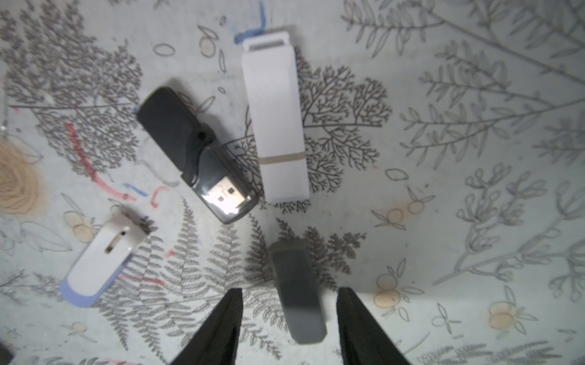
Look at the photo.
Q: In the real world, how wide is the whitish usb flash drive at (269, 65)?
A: Approx. 0.7 inches
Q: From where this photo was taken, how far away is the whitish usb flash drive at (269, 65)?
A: Approx. 2.7 inches
